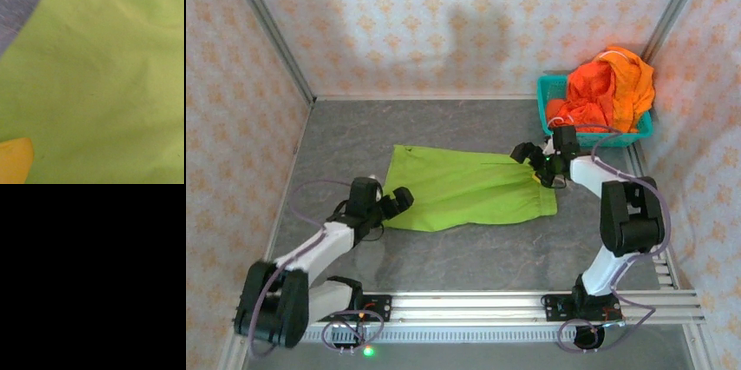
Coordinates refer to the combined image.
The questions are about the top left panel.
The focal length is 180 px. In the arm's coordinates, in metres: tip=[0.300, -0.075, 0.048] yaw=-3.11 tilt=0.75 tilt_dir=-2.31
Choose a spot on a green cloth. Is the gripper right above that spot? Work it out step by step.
Green cloth: at (128, 67)
Where the gripper would land: (87, 126)
Error right in the image ≈ 0.037 m
Error up in the image ≈ 0.045 m
Image right, in the arm's axes = (cos(yaw), sin(yaw)) = (cos(-3.11), sin(-3.11)) = (-1.000, -0.032)
Image up, in the arm's axes = (-sin(yaw), cos(yaw)) = (0.032, -1.000)
Move = error right * image right + error up * image up = 0.037 * (-1.000, -0.032) + 0.045 * (0.032, -1.000) = (-0.036, -0.046) m
New position = tip + move = (0.300, -0.075) + (-0.036, -0.046) = (0.264, -0.121) m
Distance to move = sqrt((-0.036)^2 + (-0.046)^2) = 0.058 m
Lined up (within 0.02 m)? 0.058 >= 0.02, so no
